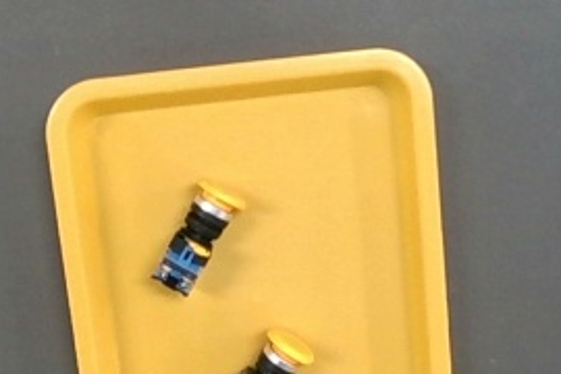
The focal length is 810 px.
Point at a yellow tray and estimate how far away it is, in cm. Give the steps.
Pixel: (329, 256)
Endpoints: (70, 311), (443, 275)
Size in pixels = √((443 − 70)² + (311 − 275)²) = 375 px
Actual size ≈ 26.6 cm
Distance = focal length × actual size / size in pixels = 810 × 26.6 / 375 = 57.5 cm
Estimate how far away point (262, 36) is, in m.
0.567
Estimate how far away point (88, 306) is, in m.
0.572
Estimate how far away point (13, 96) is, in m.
0.578
